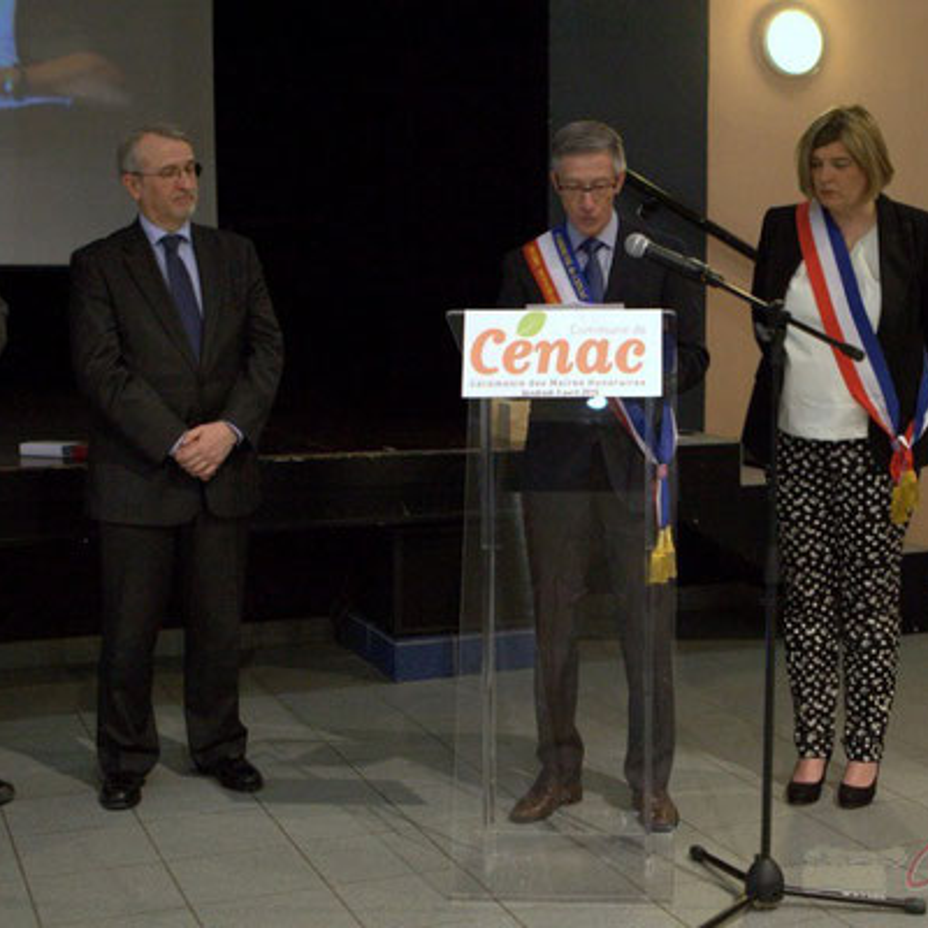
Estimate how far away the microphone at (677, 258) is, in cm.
301.0
